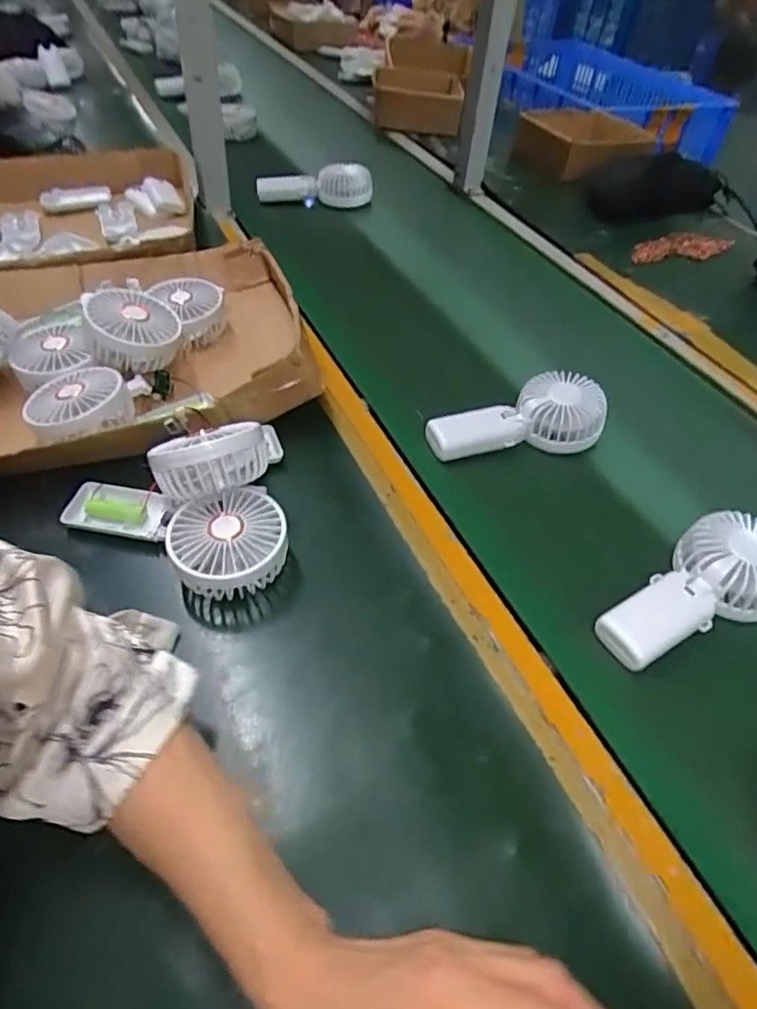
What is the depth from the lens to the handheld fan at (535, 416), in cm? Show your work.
Opposite edges: (427, 422), (608, 410)
True size across the line of sight ≈ 18.1 cm
Size in the image = √((608 − 427)² + (422 − 410)²) = 181 px
Focal length ≈ 590 px
Depth = focal length × true size / size in the image = 590 × 18.1 / 181 = 59.0 cm
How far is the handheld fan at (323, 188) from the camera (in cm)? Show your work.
Opposite edges: (255, 186), (373, 186)
True size across the line of sight ≈ 18.7 cm
Size in the image = 373 − 255 = 118 px
Depth = focal length × true size / size in the image = 590 × 18.7 / 118 = 93.5 cm
